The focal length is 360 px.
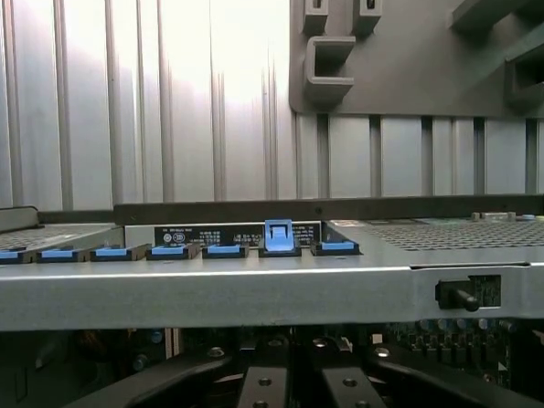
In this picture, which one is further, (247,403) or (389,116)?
(389,116)

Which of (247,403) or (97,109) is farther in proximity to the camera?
(97,109)

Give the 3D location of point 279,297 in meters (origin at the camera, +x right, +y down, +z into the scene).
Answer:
(0.002, 0.028, 0.107)

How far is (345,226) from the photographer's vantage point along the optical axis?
0.22 meters

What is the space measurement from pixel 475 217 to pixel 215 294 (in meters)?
0.21

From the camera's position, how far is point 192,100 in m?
0.27

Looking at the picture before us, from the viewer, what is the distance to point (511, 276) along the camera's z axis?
108 mm

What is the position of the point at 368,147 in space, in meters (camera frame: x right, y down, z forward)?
(0.073, -0.043, 0.272)

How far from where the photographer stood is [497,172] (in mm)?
274

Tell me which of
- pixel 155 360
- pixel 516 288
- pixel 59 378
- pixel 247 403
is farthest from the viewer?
pixel 155 360

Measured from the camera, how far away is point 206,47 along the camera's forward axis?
0.878 ft

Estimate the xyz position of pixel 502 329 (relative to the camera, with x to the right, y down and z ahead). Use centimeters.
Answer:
(16.6, 9.0, 25.9)

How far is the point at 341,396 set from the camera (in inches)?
3.06

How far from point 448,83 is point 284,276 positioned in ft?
0.77

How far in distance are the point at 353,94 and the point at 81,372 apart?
25.7 centimetres

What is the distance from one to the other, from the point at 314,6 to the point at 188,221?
0.17 meters

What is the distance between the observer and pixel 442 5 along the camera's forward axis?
0.27 m

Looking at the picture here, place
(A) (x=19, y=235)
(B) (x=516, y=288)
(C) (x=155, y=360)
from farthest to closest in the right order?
1. (C) (x=155, y=360)
2. (A) (x=19, y=235)
3. (B) (x=516, y=288)

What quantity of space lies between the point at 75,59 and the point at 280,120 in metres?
0.16

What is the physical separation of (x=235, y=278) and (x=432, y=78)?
0.24 metres

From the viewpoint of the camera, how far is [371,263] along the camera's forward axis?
4.48 inches

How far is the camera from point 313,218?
25.9 cm
